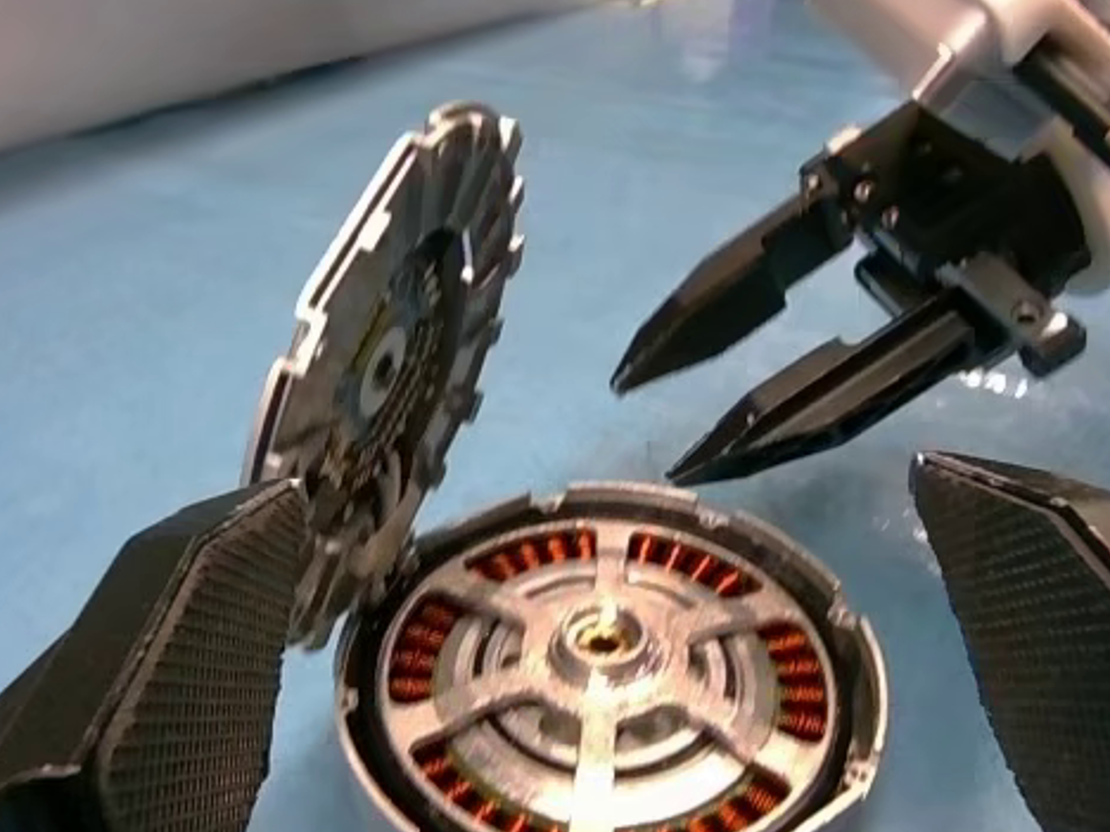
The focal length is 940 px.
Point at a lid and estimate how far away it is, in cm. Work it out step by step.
Location: (368, 394)
Opposite edges: (313, 542), (485, 110)
Size in pixels = sqrt((485 - 313)^2 + (542 - 110)^2) = 465 px
True size ≈ 7.0 cm
Depth = focal length * true size / size in pixels = 940 * 7.0 / 465 = 14.2 cm
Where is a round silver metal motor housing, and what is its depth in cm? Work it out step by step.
Location: (617, 698)
Opposite edges: (337, 708), (885, 708)
Size in pixels = 885 - 337 = 548 px
True size ≈ 8.7 cm
Depth = focal length * true size / size in pixels = 940 * 8.7 / 548 = 14.9 cm
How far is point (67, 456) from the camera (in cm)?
27.4
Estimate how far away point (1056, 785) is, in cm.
7.9
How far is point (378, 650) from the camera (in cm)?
16.2
